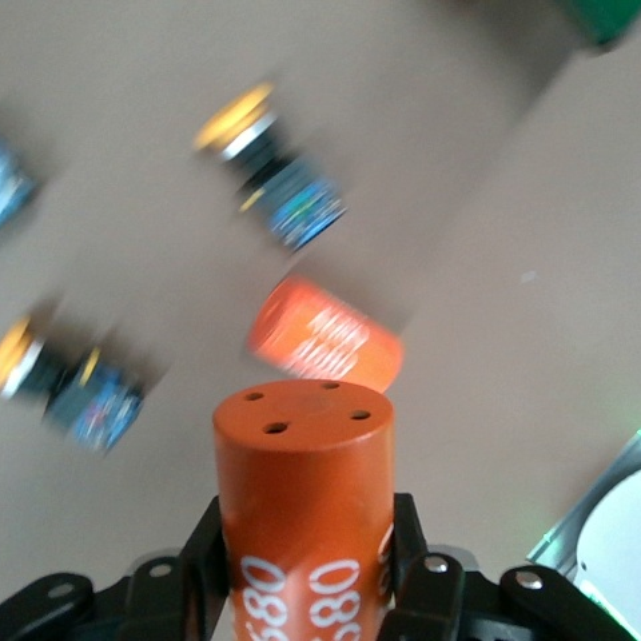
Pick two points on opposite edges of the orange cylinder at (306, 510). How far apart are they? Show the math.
Actual size: about 4.1 cm
Edges: (221, 512), (393, 508)
Size in pixels = sqrt((393 - 221)^2 + (512 - 508)^2) = 172 px
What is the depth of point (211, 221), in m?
0.293
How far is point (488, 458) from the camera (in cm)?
41.7
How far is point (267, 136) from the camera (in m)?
0.258
